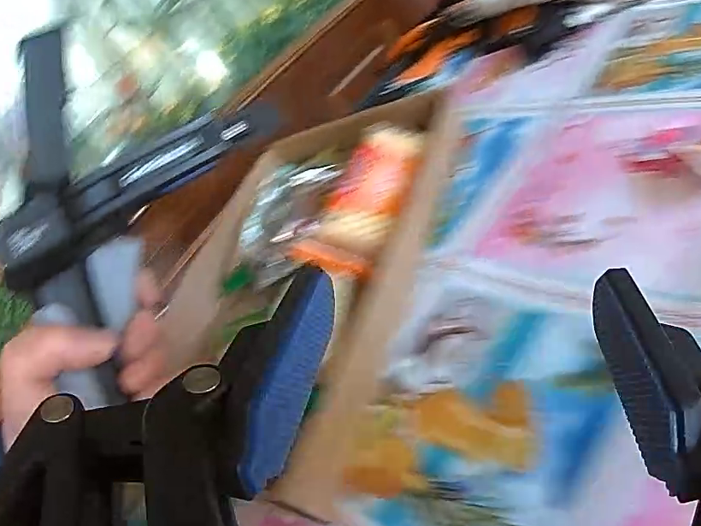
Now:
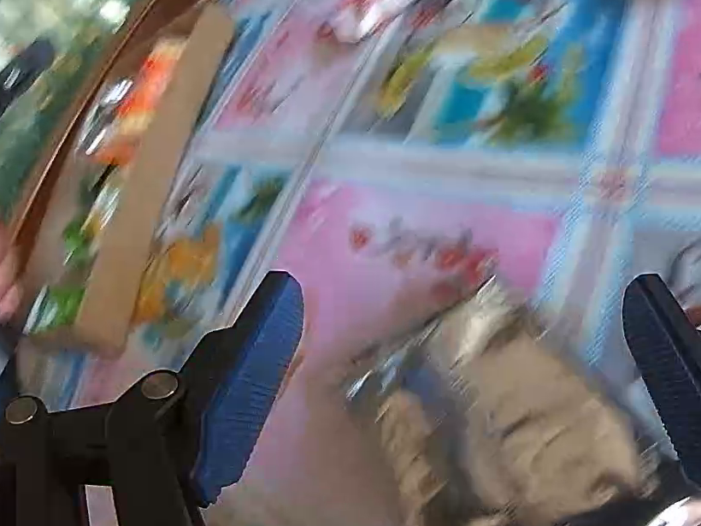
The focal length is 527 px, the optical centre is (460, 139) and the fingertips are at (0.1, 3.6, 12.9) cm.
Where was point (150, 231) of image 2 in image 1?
[380, 367]
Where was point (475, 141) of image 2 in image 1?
out of view
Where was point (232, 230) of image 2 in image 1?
[560, 399]
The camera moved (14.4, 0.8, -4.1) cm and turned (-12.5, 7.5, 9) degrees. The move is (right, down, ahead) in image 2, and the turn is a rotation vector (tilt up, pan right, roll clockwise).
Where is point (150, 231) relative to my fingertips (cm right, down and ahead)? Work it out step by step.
Same point in image 1: (380, 367)
Lens distortion: too large to triangulate
Estimated depth ≈ 30.1 cm
Right of the camera ≈ -20.4 cm
Down from the camera ≈ 6.1 cm
From the fingertips = (right, down, depth) - fingertips = (-20.4, 6.1, 30.1) - (0.1, 3.6, 12.9) = (-20.5, 2.5, 17.2) cm
Between the fingers? no
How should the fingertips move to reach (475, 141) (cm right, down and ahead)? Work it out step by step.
Same point in image 1: out of view, so can't triangulate
Estimated depth ≈ 19.8 cm
Right of the camera = (x - centre x) * depth / focal length = (475 - 460) * 19.8 / 527 = 0.6 cm
Down from the camera = (y - centre y) * depth / focal length = (141 - 139) * 19.8 / 527 = 0.1 cm
From the fingertips = (right, down, depth) - fingertips = (0.6, 0.1, 19.8) - (0.1, 3.6, 12.9) = (0.5, -3.5, 6.9) cm
Between the fingers? no
